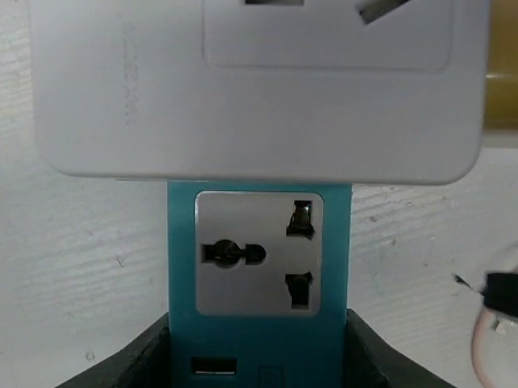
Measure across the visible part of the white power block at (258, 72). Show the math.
Real span ~ 5.8 cm
Opposite edges: (34, 72), (485, 72)
Span in pixels = 485 - 34 = 451 px
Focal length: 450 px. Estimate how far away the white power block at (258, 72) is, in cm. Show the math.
Depth = focal length * real span / span in pixels = 450 * 5.8 / 451 = 5.8 cm
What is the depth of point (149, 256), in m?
0.19
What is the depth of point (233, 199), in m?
0.11
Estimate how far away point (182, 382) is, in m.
0.12
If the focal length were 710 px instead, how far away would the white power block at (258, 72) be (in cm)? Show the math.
Depth = focal length * real span / span in pixels = 710 * 5.8 / 451 = 9.1 cm
